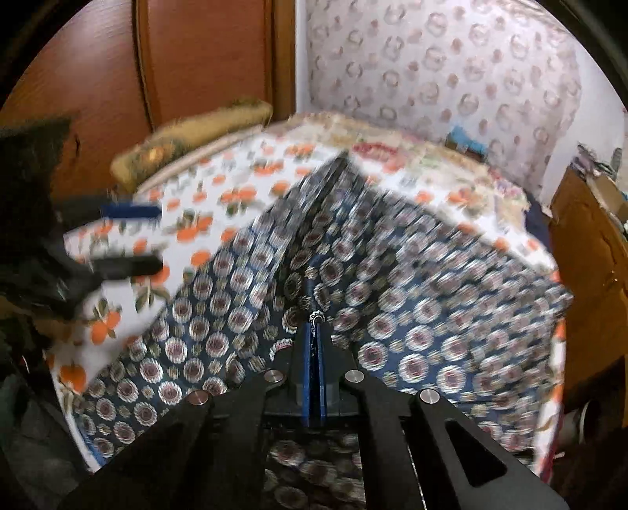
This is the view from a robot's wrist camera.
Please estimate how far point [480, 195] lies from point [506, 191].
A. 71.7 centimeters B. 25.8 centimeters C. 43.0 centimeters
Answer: B
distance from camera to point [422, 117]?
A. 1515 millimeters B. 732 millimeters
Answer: A
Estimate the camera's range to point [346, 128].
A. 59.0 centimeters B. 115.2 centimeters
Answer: B
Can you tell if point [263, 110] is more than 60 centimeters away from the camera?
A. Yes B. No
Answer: B
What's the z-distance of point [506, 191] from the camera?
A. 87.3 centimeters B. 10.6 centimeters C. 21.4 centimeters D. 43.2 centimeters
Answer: A
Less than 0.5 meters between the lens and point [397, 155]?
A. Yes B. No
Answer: B
